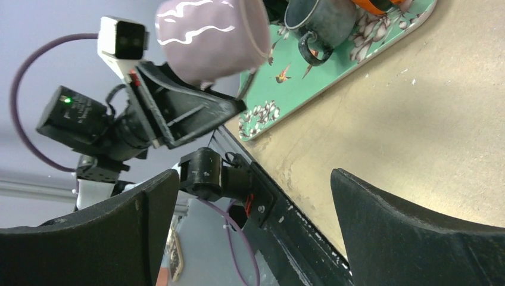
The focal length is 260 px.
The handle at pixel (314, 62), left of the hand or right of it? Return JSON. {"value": "right"}
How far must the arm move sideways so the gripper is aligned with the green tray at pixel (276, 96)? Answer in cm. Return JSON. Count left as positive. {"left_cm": -4.1}
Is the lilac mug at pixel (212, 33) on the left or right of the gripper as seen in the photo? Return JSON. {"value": "left"}
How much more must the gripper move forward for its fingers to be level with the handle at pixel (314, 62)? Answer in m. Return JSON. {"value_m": 0.255}
